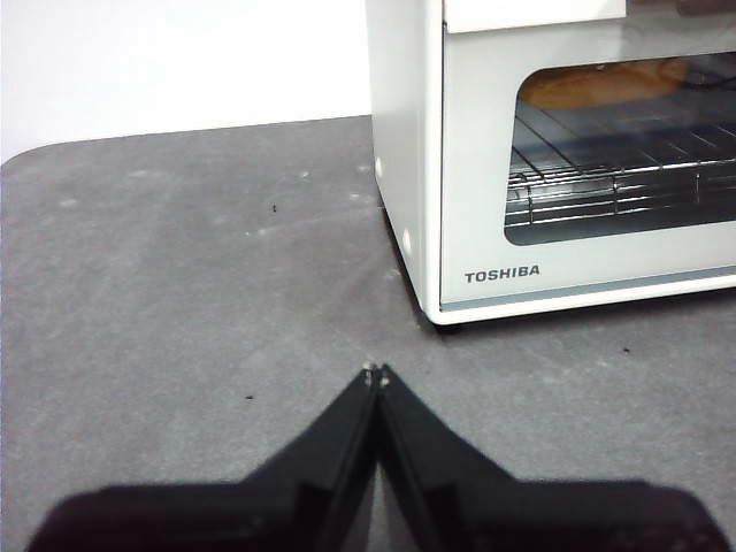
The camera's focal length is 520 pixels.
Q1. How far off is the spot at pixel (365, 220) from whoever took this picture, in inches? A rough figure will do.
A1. 17in

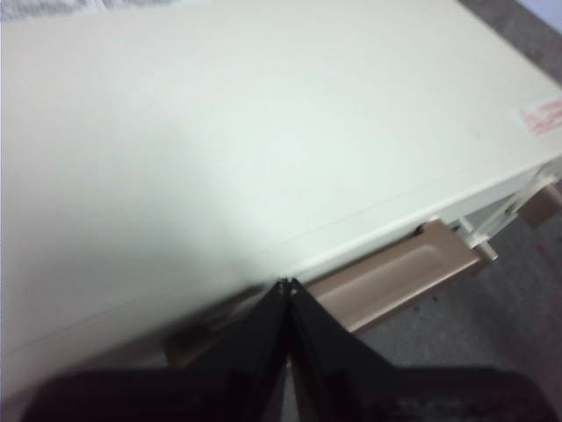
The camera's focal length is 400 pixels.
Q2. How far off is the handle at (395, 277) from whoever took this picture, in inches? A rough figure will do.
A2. 7in

